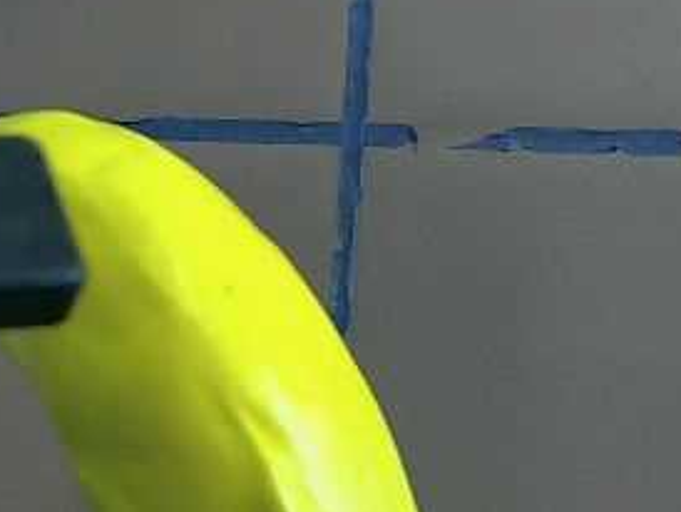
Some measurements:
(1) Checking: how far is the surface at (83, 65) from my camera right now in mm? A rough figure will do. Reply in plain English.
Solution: It's roughly 480 millimetres from the lens.
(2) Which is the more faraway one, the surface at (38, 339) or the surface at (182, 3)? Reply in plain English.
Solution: The surface at (182, 3).
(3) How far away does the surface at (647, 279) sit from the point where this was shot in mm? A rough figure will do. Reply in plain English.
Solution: Maybe 435 millimetres.
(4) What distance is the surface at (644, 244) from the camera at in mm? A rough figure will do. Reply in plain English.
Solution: Roughly 437 millimetres.
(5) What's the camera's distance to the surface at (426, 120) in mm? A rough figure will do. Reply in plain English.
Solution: Its depth is about 457 millimetres.
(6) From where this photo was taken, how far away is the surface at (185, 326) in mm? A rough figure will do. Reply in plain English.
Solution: That's 132 millimetres.
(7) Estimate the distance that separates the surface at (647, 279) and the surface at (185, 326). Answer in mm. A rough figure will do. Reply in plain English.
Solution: It comes to 329 millimetres.
